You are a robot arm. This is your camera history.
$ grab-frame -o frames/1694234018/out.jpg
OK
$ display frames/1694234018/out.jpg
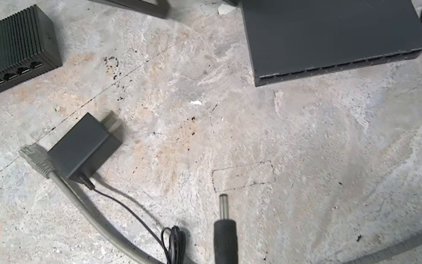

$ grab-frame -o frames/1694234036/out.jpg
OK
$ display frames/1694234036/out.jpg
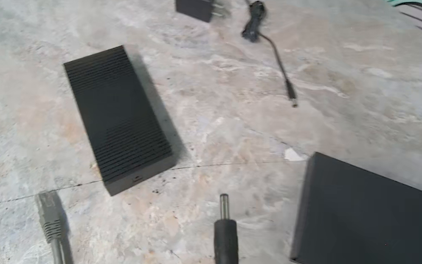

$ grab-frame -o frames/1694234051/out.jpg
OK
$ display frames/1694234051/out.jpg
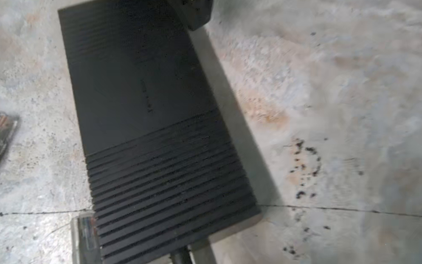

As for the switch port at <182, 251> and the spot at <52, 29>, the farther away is the spot at <52, 29>.
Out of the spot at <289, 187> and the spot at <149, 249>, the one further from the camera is the spot at <289, 187>.
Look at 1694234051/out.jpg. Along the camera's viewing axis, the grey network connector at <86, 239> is 133 millimeters out.
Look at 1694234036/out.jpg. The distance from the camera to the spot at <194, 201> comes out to 286 millimeters.
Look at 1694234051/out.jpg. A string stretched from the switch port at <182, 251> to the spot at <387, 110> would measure 135 millimeters.
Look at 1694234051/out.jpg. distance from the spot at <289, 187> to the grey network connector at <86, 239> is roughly 100 millimeters
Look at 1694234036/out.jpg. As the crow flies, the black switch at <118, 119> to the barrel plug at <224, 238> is 221 millimeters.
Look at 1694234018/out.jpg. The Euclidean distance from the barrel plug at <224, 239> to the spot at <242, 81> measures 214 millimeters.
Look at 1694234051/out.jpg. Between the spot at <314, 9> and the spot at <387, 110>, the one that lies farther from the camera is the spot at <314, 9>.
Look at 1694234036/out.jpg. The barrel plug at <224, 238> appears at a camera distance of 95 millimeters.
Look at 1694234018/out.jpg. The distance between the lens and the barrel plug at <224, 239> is 92 millimeters.
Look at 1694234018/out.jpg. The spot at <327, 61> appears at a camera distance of 253 millimeters.
